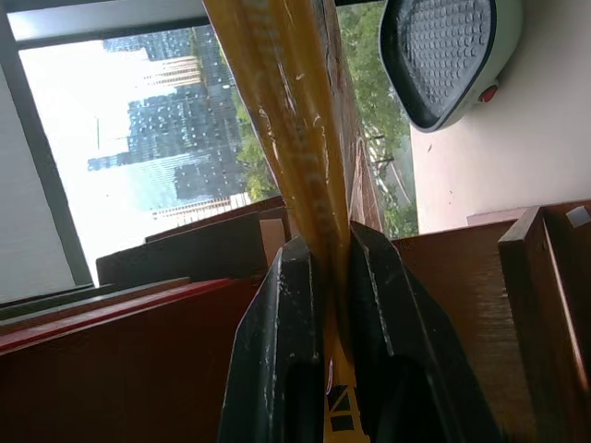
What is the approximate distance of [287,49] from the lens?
0.066 metres

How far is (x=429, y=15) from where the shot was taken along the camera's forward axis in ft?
1.353

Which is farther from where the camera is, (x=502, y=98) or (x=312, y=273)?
(x=502, y=98)

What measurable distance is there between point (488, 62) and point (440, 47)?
0.074 meters

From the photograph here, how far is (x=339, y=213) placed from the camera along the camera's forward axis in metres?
0.075

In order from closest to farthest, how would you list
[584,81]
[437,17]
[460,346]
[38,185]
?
1. [460,346]
2. [584,81]
3. [437,17]
4. [38,185]

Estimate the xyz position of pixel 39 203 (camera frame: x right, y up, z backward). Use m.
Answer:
(-0.663, 0.051, -0.930)

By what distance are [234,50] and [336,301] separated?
54 mm

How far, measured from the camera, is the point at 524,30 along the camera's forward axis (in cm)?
32.8

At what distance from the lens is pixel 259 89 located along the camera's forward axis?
67 mm

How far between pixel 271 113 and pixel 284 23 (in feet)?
0.053

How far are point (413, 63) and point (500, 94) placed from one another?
14.1cm

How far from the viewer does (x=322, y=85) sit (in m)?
0.069

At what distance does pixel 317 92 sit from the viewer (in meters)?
0.069

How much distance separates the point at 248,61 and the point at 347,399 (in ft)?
0.256

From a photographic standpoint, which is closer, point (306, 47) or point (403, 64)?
point (306, 47)

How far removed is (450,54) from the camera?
390mm

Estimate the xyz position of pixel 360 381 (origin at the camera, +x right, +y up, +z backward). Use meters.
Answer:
(0.012, -0.030, -0.068)

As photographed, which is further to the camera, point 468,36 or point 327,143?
point 468,36

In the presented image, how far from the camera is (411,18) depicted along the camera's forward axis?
45.4cm

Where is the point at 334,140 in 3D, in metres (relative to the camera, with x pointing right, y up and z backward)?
(0.008, 0.016, -0.072)

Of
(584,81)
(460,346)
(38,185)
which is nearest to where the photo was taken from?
(460,346)

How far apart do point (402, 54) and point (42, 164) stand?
91.4cm
